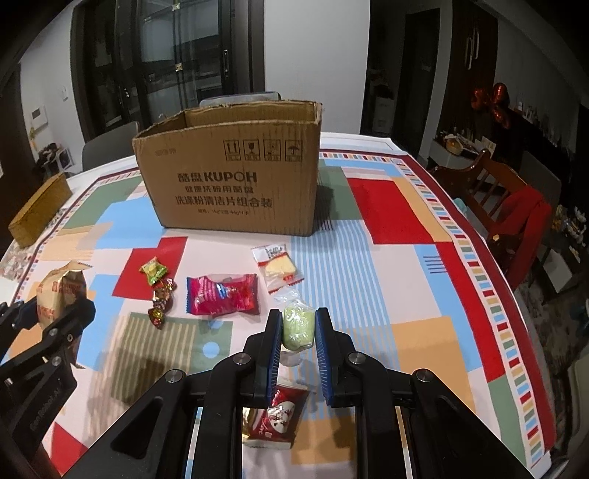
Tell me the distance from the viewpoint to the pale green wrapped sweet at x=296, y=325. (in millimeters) Estimated at 113 mm.
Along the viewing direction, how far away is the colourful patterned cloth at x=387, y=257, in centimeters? About 27 cm from the camera.
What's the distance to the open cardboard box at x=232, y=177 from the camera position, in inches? It's about 9 in away.
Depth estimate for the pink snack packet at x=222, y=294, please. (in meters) 0.20 m or so.
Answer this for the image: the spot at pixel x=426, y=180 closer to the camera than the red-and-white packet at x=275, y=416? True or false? False.
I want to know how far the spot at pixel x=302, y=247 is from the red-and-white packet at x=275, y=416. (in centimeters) It comes to 20 cm.
